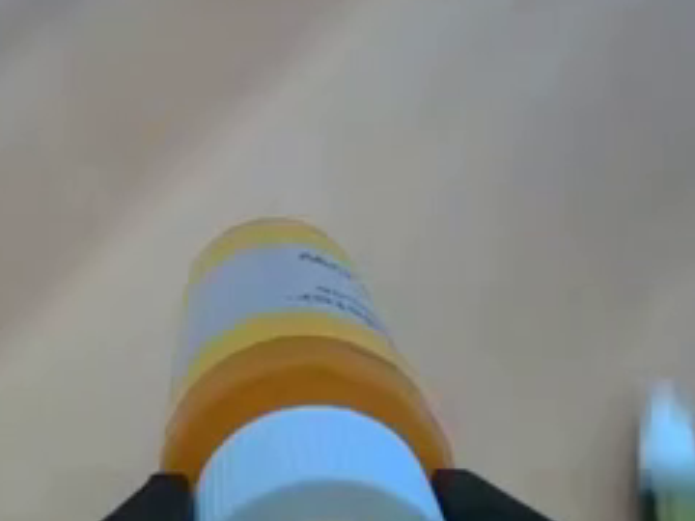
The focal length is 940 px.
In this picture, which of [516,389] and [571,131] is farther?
[571,131]

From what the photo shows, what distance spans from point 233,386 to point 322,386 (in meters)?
0.010

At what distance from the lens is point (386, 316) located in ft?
1.032

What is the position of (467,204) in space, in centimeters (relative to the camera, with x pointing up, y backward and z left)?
(1.8, -33.4, -3.9)

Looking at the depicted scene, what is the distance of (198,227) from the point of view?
12.01 inches

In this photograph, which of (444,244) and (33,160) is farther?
(444,244)

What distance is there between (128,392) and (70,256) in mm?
47

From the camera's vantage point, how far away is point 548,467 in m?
0.315

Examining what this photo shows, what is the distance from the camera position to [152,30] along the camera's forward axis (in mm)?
321

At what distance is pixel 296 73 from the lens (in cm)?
33.1

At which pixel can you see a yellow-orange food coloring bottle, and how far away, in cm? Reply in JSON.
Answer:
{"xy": [296, 357], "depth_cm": 10.9}

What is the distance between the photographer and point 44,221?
29.2 centimetres

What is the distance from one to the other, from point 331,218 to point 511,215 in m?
0.063

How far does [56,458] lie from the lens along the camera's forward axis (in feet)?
0.891

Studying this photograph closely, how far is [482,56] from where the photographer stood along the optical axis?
352 millimetres

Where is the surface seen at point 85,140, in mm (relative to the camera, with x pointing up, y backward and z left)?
(39, -303, 86)

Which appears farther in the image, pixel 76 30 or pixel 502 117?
pixel 502 117

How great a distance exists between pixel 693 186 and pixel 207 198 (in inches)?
6.89
